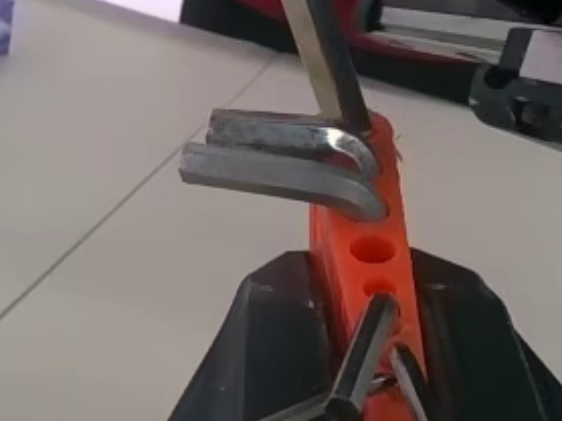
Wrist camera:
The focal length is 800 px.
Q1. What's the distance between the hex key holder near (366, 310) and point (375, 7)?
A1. 88 millimeters

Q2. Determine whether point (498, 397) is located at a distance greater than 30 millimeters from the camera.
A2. yep

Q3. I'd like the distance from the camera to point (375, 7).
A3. 147 millimeters

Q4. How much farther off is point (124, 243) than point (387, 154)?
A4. 265 millimeters

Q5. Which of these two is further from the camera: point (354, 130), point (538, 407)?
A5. point (354, 130)

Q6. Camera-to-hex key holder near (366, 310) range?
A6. 73 millimeters

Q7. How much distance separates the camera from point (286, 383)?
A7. 69 millimeters

